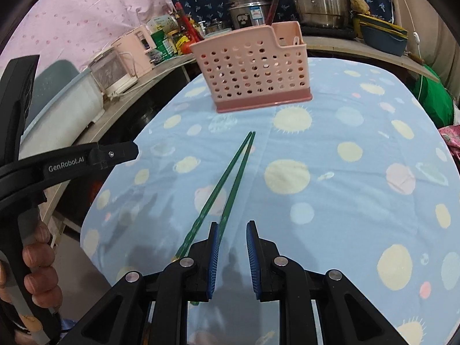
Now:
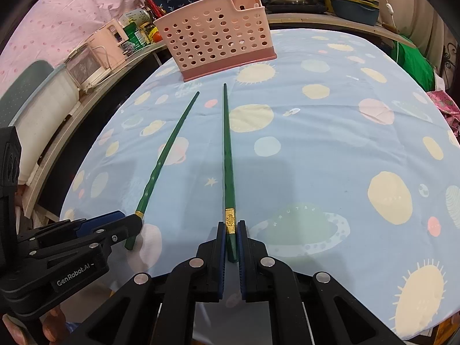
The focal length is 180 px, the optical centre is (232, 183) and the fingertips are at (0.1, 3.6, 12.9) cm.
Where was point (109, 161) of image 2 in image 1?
[139, 189]
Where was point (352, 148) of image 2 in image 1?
[373, 221]
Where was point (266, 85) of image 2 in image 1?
[303, 136]
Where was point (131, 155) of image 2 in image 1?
[164, 191]
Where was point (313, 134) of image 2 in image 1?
[342, 204]
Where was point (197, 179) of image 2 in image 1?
[235, 238]
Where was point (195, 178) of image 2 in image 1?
[234, 236]
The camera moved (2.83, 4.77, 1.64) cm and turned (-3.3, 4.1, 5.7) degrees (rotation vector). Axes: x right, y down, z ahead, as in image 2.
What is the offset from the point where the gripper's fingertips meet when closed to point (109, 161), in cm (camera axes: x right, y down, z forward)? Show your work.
Same point in image 1: (139, 189)
Lens distortion: too large to triangulate
Depth ≈ 23.9 cm
Right of the camera ≈ -19.9 cm
Down from the camera ≈ -3.7 cm
Offset = (right, down, depth) − fingertips = (-19.9, -3.7, 23.9) − (0.1, 3.6, 12.9) = (-20.0, -7.3, 11.0) cm
Is that point where the fingertips would close? no
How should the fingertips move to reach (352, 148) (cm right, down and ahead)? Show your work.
Same point in image 1: (373, 221)
Lens distortion: too large to triangulate
Depth ≈ 13.1 cm
Right of the camera ≈ 10.7 cm
Down from the camera ≈ -3.1 cm
Offset = (right, down, depth) − fingertips = (10.7, -3.1, 13.1) − (0.1, 3.6, 12.9) = (10.6, -6.7, 0.2) cm
Is that point where the fingertips would close? no
